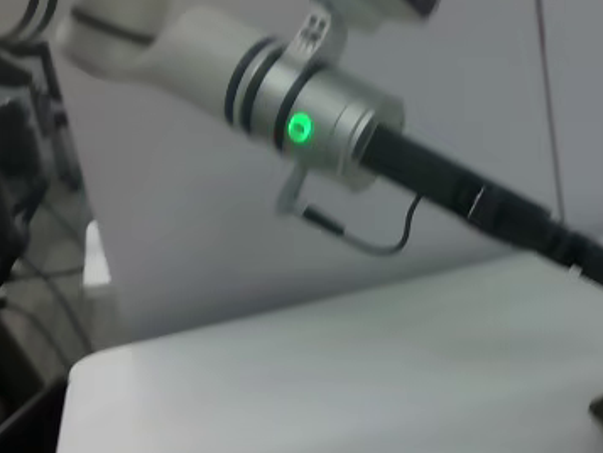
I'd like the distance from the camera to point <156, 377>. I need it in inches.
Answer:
30.3
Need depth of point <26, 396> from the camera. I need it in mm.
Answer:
1835
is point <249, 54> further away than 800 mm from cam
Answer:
no
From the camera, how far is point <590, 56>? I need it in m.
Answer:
0.846
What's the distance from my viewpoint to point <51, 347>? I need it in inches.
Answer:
77.3
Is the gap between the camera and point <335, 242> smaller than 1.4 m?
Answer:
yes
